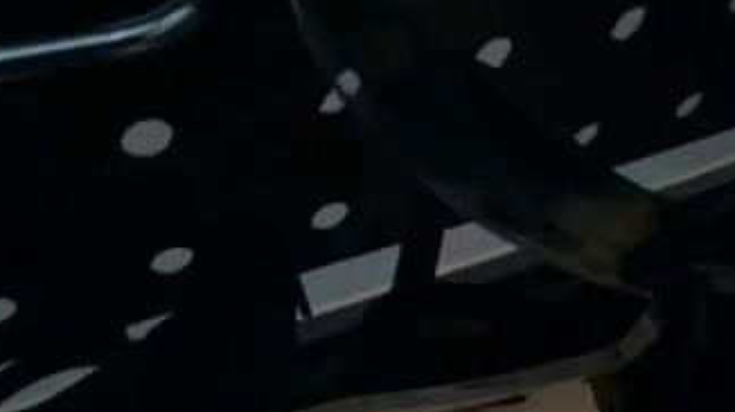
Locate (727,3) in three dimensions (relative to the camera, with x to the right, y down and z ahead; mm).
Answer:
(77, -43, 153)

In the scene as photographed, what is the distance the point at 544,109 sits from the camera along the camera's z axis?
15.4cm

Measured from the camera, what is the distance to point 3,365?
12.7 cm

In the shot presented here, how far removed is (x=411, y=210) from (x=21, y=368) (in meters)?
0.081

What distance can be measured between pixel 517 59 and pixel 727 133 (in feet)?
0.273

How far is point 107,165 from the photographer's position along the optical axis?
11.3 cm

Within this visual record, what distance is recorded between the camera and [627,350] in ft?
0.292

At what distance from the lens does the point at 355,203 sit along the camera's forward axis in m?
0.149

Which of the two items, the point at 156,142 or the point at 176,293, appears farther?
the point at 176,293

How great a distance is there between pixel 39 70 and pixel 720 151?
0.169 meters

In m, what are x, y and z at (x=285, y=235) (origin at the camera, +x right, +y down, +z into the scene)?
(-0.016, 0.006, 0.145)

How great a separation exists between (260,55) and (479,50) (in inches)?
1.70

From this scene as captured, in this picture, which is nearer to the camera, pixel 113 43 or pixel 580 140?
pixel 113 43

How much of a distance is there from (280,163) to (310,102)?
0.045 ft

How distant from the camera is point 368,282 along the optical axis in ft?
0.539

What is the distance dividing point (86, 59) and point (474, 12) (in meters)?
0.064

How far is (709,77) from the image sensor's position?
0.559ft

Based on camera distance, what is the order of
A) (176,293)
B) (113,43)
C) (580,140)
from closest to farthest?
(113,43)
(176,293)
(580,140)

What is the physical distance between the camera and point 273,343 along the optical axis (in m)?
0.087

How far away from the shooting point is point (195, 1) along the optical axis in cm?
10.0

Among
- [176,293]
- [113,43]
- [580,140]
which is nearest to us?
[113,43]

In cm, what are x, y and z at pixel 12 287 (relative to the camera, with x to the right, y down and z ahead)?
(-5.7, 1.3, 11.9)
